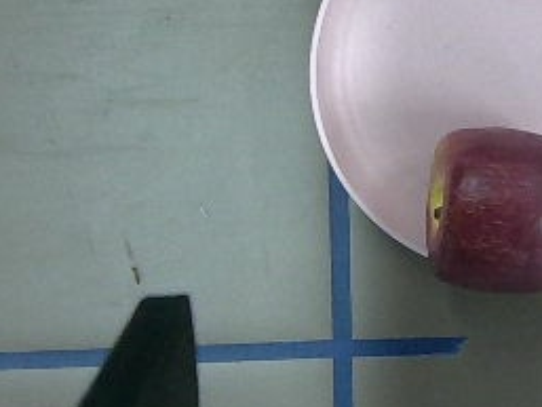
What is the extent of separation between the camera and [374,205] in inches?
18.59

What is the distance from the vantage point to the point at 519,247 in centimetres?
41.0

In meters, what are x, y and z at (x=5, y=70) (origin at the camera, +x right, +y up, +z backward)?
(-0.126, 0.064, -0.491)

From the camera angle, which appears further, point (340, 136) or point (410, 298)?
point (410, 298)

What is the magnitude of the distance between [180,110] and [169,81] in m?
0.015

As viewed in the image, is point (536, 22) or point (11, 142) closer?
point (536, 22)

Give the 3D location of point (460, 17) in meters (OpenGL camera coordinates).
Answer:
(0.089, 0.088, -0.458)

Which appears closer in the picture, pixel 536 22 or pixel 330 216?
pixel 536 22

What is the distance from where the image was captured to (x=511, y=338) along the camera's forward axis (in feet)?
1.690

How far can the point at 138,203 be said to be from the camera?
50.8cm

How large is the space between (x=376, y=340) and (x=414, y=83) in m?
0.139

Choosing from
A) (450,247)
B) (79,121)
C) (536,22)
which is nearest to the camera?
(450,247)

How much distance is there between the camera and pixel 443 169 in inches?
16.99

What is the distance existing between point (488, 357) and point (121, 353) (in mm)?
414

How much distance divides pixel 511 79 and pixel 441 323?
0.441 ft

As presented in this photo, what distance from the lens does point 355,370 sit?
529mm

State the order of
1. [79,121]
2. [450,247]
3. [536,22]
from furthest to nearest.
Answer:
[79,121], [536,22], [450,247]

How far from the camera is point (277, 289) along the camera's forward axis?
517mm

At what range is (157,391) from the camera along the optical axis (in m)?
0.131

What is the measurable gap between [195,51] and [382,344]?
7.06 inches

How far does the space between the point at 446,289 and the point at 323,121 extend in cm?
11.8

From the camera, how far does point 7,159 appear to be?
0.506 metres

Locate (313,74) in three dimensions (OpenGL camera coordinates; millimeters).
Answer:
(19, 58, -448)
